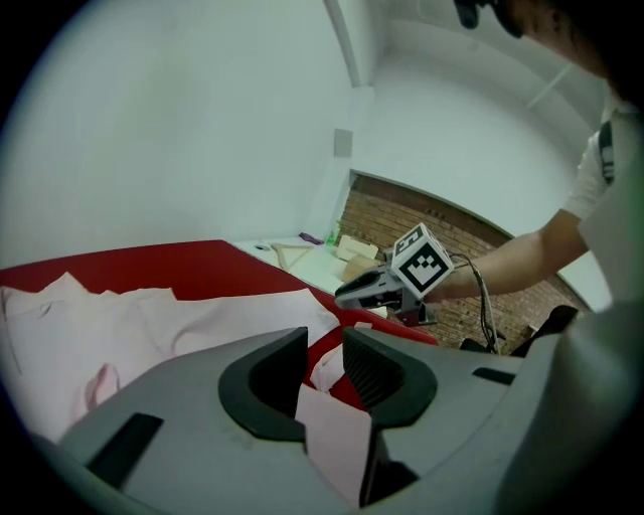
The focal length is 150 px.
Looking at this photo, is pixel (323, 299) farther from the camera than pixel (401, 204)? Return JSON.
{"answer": false}
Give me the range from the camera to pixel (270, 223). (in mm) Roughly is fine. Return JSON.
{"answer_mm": 760}
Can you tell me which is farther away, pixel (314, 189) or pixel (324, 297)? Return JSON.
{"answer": "pixel (314, 189)"}
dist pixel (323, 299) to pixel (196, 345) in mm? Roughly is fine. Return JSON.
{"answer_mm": 283}
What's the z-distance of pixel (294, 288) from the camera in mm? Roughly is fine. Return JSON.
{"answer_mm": 382}
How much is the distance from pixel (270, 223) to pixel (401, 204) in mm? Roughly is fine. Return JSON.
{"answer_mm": 1065}
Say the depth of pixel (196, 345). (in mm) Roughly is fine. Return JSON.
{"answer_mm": 135}
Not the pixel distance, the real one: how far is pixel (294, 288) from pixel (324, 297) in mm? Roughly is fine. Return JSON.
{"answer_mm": 82}
